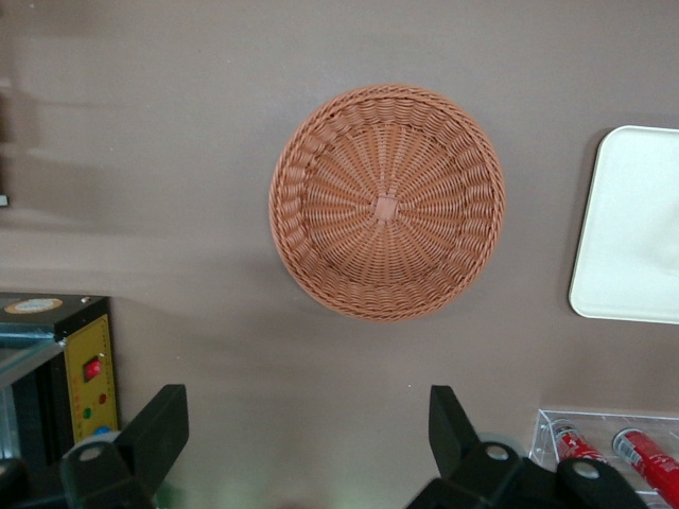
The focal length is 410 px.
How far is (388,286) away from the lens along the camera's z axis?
1.870ft

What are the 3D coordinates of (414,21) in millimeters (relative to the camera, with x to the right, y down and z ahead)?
(91, -301, 516)

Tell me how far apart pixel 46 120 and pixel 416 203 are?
502 mm

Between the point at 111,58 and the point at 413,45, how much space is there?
386 millimetres

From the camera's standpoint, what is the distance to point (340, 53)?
0.523 meters

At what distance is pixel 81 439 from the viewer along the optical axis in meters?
0.526

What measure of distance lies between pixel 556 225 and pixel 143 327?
0.607 metres

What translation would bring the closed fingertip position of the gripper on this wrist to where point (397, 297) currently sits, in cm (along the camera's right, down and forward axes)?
(8.6, -0.2, 39.5)

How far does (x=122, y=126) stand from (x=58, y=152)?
0.095 metres

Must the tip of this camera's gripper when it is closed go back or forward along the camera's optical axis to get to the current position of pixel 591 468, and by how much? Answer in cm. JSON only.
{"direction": "back", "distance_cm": 6.9}

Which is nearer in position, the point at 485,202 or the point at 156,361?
the point at 485,202

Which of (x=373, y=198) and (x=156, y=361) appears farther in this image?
(x=156, y=361)

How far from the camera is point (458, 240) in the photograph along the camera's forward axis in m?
0.554

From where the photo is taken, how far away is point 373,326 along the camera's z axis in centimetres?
60.0

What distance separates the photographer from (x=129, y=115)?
539 millimetres

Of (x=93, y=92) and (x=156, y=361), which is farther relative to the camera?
(x=156, y=361)

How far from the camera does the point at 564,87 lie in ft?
1.744

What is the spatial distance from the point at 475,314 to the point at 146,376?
49.8cm

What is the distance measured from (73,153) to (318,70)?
0.346 meters

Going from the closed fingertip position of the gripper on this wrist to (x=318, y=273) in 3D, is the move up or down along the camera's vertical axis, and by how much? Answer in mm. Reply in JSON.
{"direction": "up", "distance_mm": 35}

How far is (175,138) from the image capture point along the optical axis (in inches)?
21.46

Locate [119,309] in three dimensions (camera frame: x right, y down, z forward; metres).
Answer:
(-0.324, 0.071, 0.594)

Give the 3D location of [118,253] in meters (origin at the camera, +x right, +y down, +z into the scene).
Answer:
(-0.316, -0.009, 0.578)

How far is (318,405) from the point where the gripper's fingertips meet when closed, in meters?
0.494

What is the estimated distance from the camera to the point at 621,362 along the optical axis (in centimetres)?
61.1
